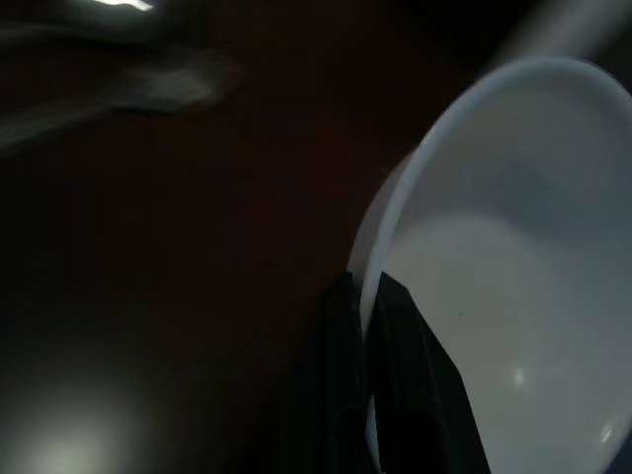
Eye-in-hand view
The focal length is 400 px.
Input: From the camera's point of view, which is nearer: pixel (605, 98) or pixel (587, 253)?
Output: pixel (605, 98)
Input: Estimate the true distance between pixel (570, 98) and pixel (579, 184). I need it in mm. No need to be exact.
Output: 41
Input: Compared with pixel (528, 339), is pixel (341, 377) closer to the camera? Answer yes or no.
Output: yes
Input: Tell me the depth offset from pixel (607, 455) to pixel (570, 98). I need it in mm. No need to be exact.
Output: -31
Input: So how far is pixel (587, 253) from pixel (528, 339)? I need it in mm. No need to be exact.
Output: 41
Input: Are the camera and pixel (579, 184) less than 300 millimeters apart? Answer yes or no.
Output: yes
